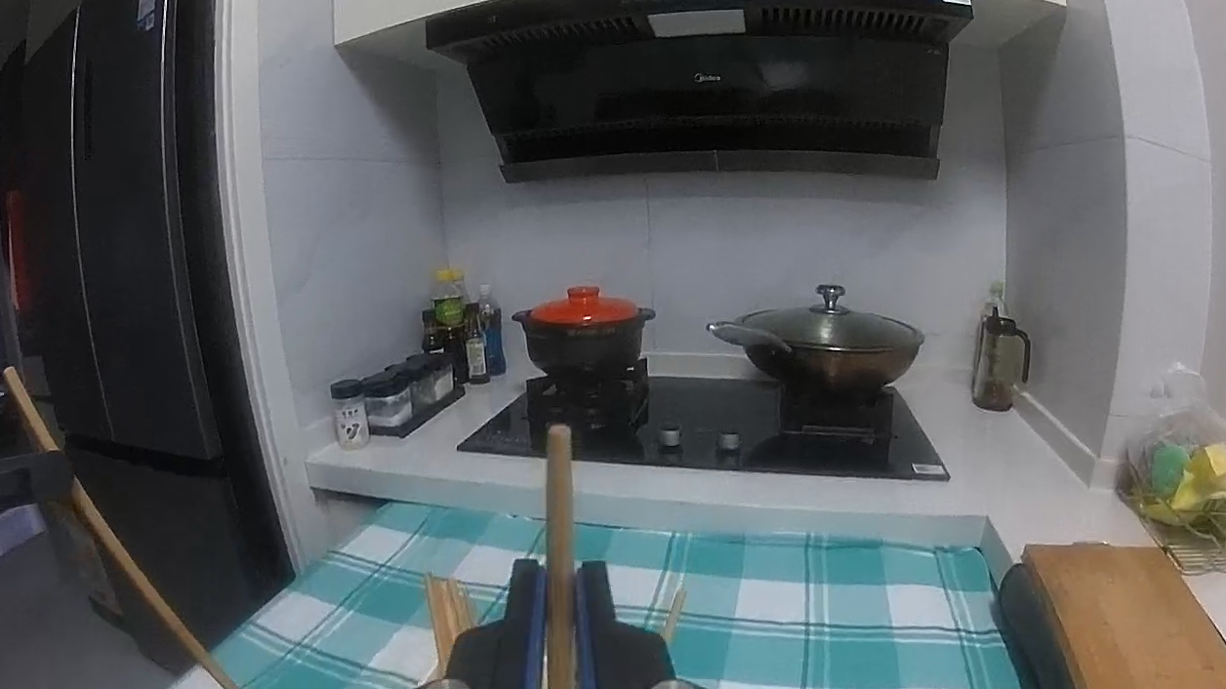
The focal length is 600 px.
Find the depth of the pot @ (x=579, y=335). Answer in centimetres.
96.1 centimeters.

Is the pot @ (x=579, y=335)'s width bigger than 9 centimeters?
Yep.

